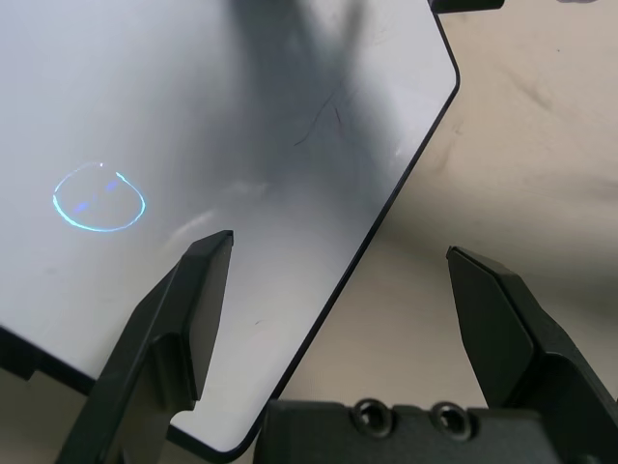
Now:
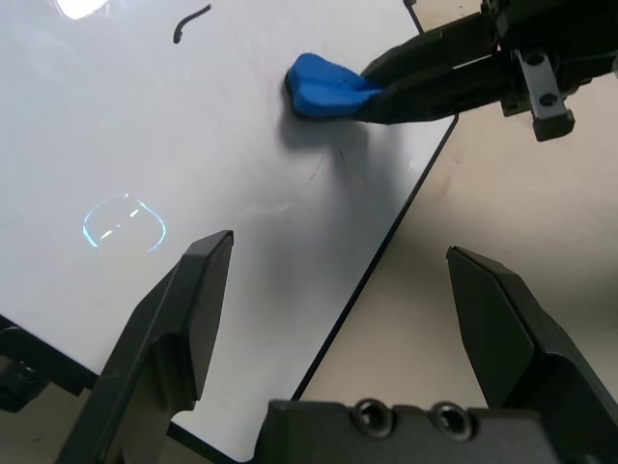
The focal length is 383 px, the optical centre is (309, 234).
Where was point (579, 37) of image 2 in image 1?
out of view
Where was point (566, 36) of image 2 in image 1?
out of view
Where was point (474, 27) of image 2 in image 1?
out of view
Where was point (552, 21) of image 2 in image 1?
out of view
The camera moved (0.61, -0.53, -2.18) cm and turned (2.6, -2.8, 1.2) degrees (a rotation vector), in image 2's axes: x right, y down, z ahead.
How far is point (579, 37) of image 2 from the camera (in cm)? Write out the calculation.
Match in image 1: out of view, so can't triangulate
Depth ~ 15.0 cm
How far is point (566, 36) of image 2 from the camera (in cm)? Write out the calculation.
Match in image 1: out of view, so can't triangulate
Depth ~ 15.0 cm
